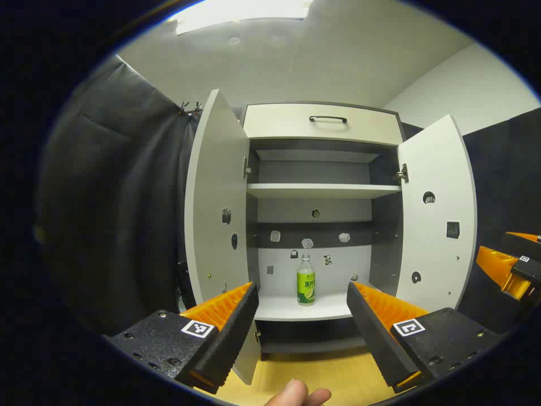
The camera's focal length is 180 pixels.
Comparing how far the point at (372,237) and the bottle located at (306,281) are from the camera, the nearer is the bottle located at (306,281).
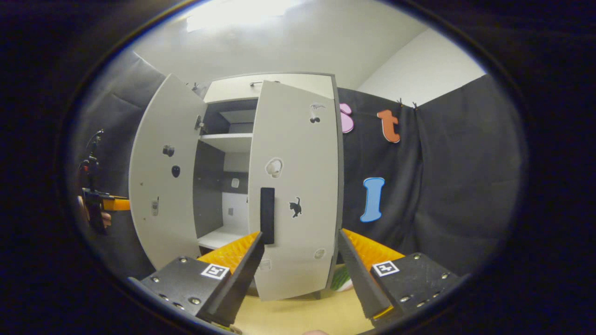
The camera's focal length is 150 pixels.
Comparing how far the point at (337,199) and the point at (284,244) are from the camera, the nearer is the point at (284,244).
